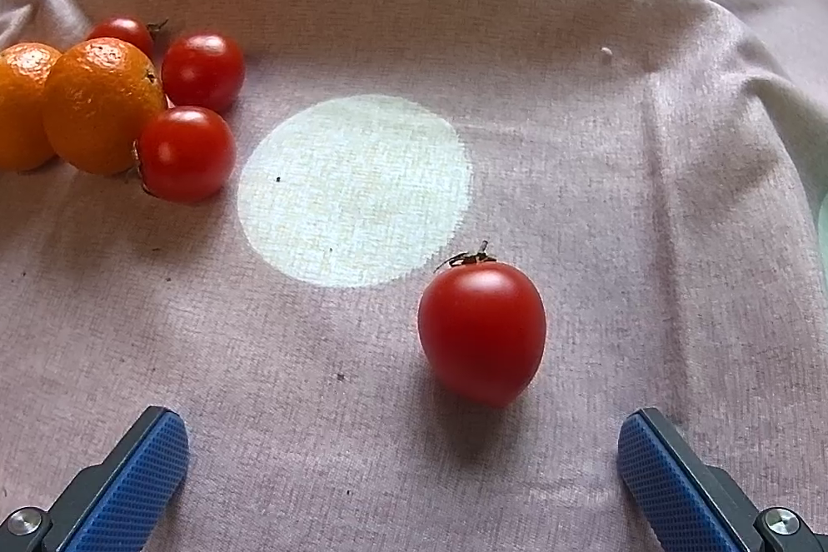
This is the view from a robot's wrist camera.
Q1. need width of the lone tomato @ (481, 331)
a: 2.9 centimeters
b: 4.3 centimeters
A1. a: 2.9 centimeters

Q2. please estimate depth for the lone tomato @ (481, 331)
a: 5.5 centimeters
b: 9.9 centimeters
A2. b: 9.9 centimeters

